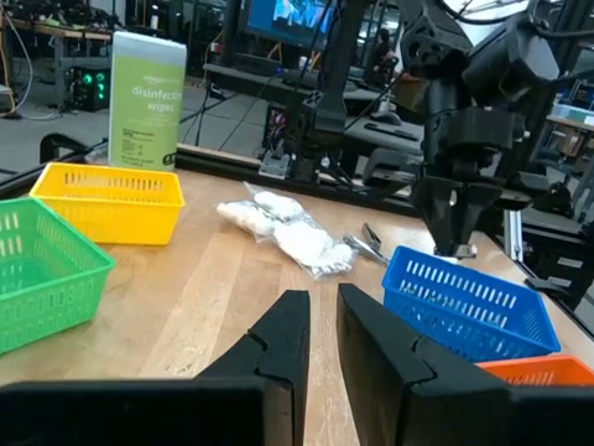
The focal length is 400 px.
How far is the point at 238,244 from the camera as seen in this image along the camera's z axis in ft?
1.69

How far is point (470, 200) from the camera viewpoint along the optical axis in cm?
40.1

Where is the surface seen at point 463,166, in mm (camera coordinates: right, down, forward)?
(162, -55, 395)

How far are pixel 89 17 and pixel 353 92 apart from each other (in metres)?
2.95

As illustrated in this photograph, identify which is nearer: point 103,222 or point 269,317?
point 269,317

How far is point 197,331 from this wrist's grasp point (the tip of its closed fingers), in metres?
0.27

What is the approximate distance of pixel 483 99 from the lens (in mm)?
409

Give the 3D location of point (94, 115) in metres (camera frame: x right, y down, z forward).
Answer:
(-1.898, -1.003, 3.687)

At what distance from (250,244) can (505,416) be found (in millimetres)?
492

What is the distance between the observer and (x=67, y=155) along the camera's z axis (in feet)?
2.20

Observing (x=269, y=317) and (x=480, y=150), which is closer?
(x=269, y=317)

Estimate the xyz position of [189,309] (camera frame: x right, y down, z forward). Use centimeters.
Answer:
(-10.1, 8.1, 37.4)

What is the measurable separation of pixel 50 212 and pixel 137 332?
5.64 inches

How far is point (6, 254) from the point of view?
370mm

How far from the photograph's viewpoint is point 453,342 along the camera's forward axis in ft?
1.20

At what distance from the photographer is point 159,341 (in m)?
0.33

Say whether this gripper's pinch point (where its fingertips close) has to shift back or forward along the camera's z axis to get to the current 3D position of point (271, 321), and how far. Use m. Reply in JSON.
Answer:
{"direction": "back", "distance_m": 0.029}

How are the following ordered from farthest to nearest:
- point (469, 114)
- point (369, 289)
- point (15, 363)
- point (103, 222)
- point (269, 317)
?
point (369, 289)
point (103, 222)
point (469, 114)
point (15, 363)
point (269, 317)

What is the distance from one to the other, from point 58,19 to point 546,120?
371.6cm

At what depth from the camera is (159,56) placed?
58.7 centimetres

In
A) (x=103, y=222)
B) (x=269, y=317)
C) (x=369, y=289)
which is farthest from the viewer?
(x=369, y=289)

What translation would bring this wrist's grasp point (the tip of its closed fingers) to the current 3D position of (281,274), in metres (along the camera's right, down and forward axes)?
(-0.025, 0.040, 0.360)

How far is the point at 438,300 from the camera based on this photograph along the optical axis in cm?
45.9

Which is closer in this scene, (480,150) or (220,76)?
(480,150)

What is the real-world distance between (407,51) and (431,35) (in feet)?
0.11

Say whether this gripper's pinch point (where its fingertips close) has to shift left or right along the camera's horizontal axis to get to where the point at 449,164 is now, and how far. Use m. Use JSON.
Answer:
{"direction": "right", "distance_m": 0.144}

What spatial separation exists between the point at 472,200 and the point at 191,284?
0.30 m
